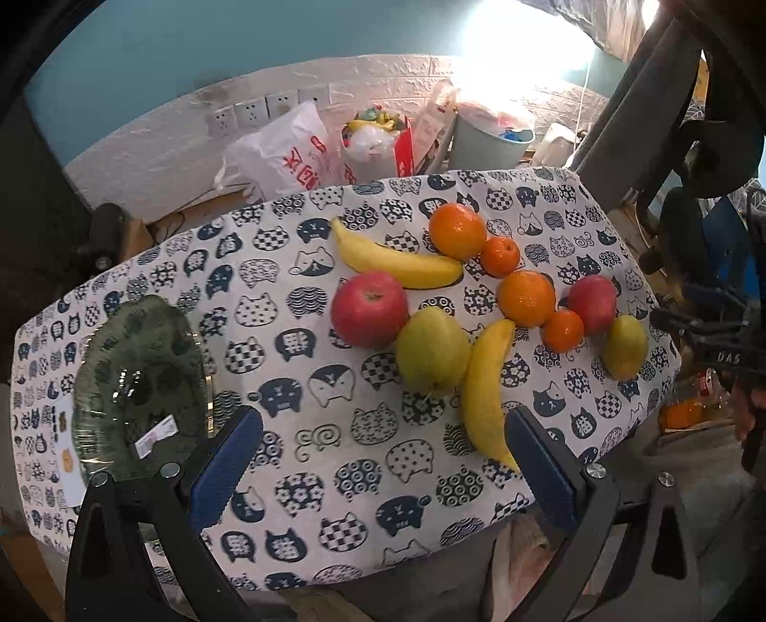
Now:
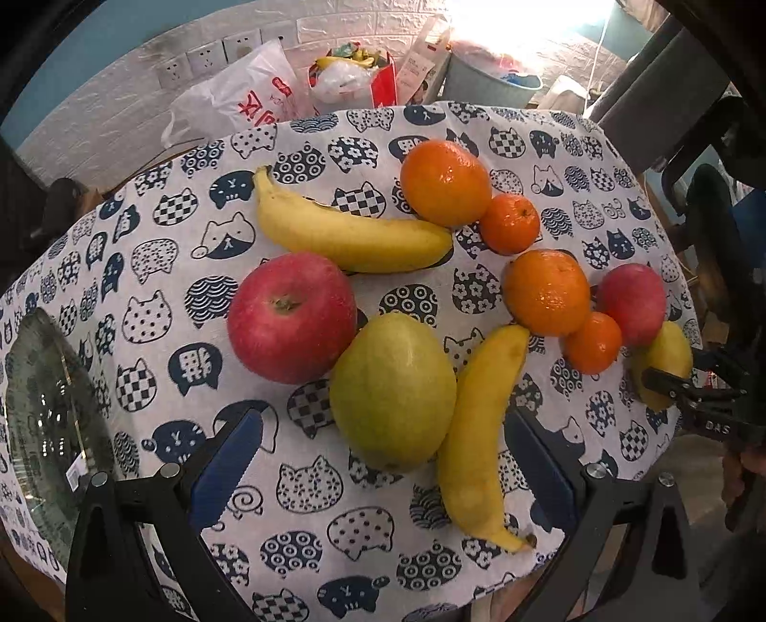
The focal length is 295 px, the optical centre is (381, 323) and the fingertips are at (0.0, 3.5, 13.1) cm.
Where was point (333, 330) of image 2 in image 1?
[399, 315]
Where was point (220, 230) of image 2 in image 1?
[308, 258]
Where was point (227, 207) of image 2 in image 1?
[312, 243]
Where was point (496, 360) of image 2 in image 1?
[494, 338]
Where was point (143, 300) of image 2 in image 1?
[253, 298]
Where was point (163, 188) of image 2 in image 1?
[259, 224]
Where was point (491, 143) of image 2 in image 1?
[488, 200]
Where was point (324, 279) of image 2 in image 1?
[393, 285]
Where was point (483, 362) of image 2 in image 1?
[486, 341]
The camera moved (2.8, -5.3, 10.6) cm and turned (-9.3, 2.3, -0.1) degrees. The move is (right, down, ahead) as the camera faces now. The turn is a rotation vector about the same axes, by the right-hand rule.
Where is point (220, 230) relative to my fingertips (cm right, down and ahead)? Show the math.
Match in image 1: (308, 258)
Lens distortion: too large to triangulate
Depth: about 18.8 cm
Right of the camera: about -12.0 cm
Down from the camera: about -6.9 cm
Offset = (right, down, depth) - fingertips = (-12.0, -6.9, 18.8) - (0.0, 3.5, 13.1) = (-12.0, -10.4, 5.7) cm
Between the fingers? no
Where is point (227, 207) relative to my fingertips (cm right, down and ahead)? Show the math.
Match in image 1: (312, 243)
Lens distortion: too large to triangulate
Depth: about 19.2 cm
Right of the camera: about -11.8 cm
Down from the camera: about -8.9 cm
Offset = (right, down, depth) - fingertips = (-11.8, -8.9, 19.2) - (0.0, 3.5, 13.1) = (-11.8, -12.4, 6.1) cm
Between the fingers? no
